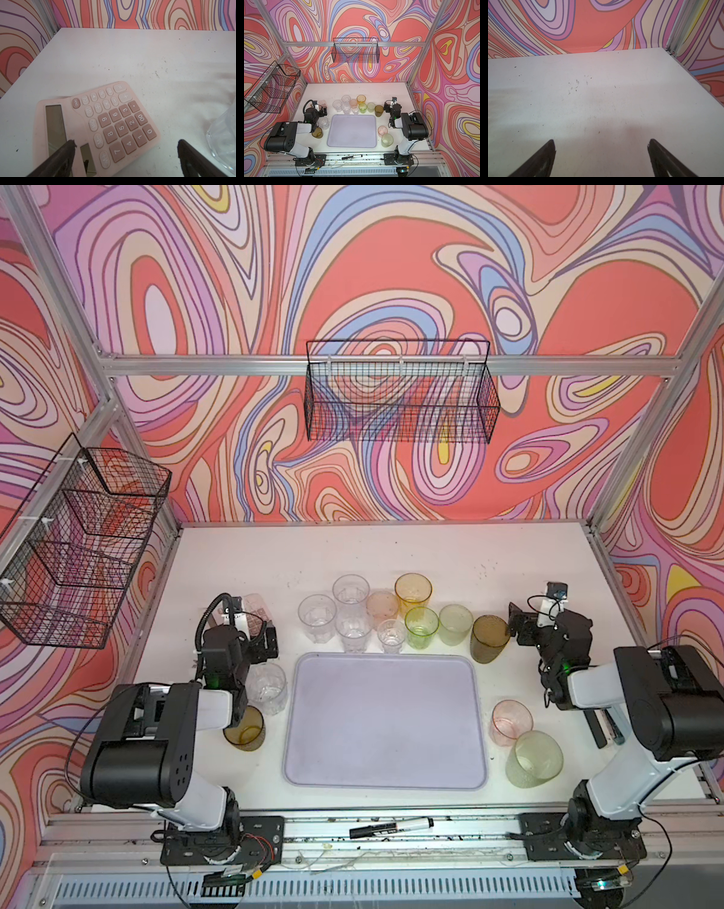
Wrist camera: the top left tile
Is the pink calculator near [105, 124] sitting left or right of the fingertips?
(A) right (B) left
(B)
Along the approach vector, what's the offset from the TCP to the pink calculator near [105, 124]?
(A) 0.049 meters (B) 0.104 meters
(A)
